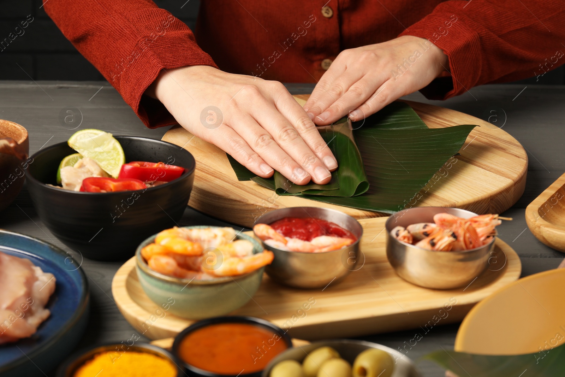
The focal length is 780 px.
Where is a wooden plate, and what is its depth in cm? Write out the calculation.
Position in the image: (335, 302)
Edge pixels: (120, 311), (518, 274)
Apparent size = sqrt((518 - 120)^2 + (311 - 274)^2) = 400 px
Real size: about 31.7 cm
Depth = focal length * real size / apparent size = 780 * 31.7 / 400 = 61.8 cm
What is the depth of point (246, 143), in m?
0.856
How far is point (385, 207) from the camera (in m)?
0.766
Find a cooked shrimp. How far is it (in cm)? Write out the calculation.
Position in the image: (239, 264)
Edge pixels: (204, 270), (273, 257)
Apparent size = sqrt((273 - 204)^2 + (270 - 257)^2) = 70 px
Real size: about 5.3 cm
Depth = focal length * real size / apparent size = 780 * 5.3 / 70 = 59.1 cm
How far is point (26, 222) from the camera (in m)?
0.765
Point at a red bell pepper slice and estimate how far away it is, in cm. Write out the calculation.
Position in the image: (111, 184)
Edge pixels: (80, 186), (146, 186)
Apparent size = 146 - 80 = 66 px
Real size: about 5.8 cm
Depth = focal length * real size / apparent size = 780 * 5.8 / 66 = 68.5 cm
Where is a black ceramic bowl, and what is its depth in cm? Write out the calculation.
Position in the image: (110, 209)
Edge pixels: (37, 211), (191, 189)
Apparent size = sqrt((191 - 37)^2 + (211 - 189)^2) = 156 px
Real size: about 13.4 cm
Depth = focal length * real size / apparent size = 780 * 13.4 / 156 = 67.0 cm
